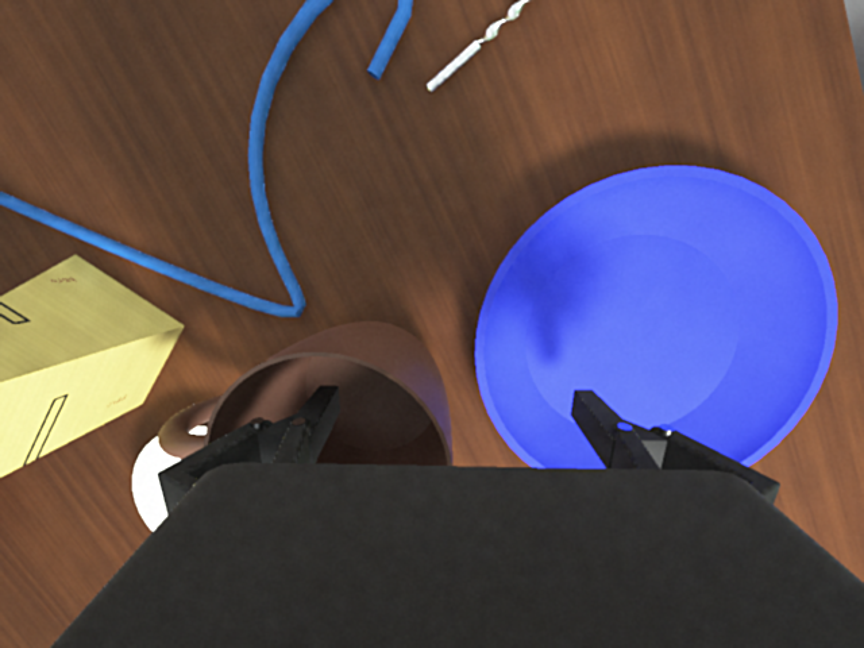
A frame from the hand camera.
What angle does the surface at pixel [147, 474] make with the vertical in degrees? 34
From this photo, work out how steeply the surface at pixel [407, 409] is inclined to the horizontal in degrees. 0
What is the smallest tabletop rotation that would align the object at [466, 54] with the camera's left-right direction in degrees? 38
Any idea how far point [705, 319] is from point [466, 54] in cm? 16.7
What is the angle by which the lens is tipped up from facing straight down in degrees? 13
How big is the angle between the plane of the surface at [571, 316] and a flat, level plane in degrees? 0
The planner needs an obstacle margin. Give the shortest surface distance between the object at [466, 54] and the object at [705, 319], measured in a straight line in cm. 7.5
